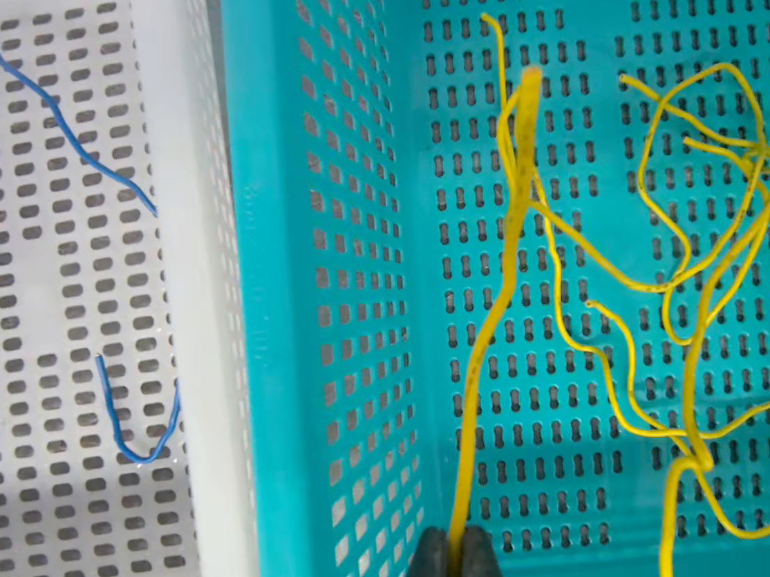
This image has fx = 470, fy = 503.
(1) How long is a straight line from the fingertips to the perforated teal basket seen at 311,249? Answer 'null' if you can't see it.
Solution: Around 7.9 cm.
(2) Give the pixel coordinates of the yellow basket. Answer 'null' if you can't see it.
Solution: null
